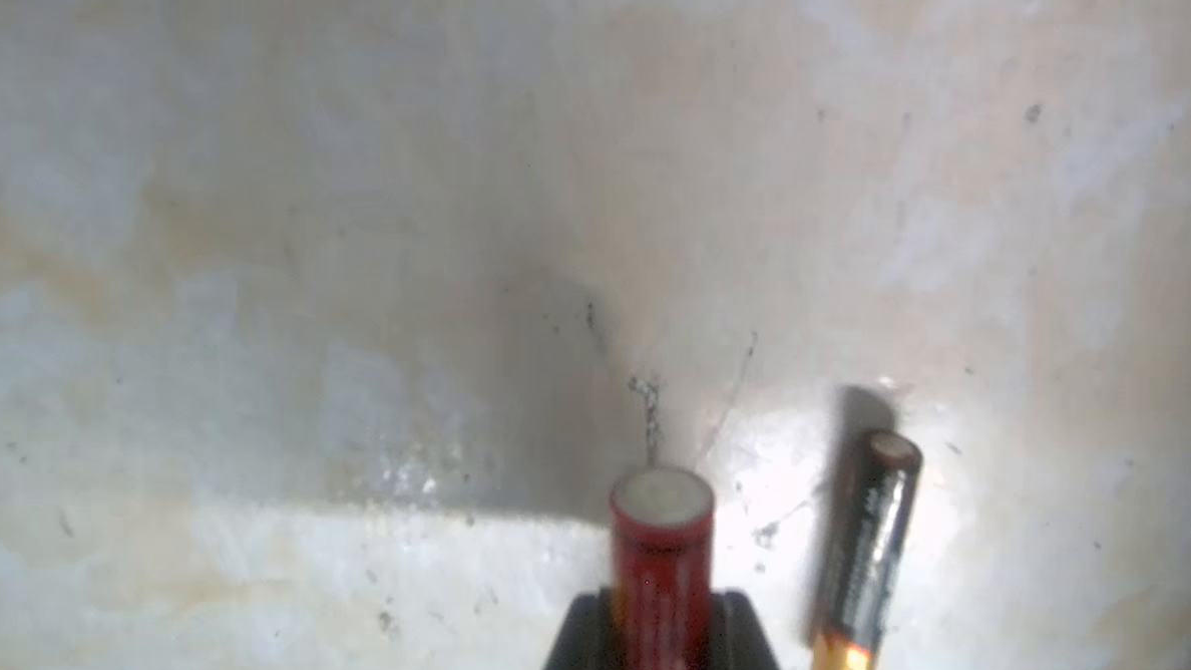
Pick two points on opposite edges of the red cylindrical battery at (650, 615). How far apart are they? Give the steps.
Real span ~ 1.2 cm
Opposite edges: (615, 615), (708, 615)
Span in the image = 708 - 615 = 93 px
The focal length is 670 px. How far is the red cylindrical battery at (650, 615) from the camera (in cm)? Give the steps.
Distance from the camera = focal length * real span / span in the image = 670 * 1.2 / 93 = 8.6 cm
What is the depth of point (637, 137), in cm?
9.5
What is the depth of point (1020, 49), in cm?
9.5
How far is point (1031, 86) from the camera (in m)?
0.097
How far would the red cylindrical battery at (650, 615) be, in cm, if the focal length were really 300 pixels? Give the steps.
Distance from the camera = focal length * real span / span in the image = 300 * 1.2 / 93 = 3.9 cm
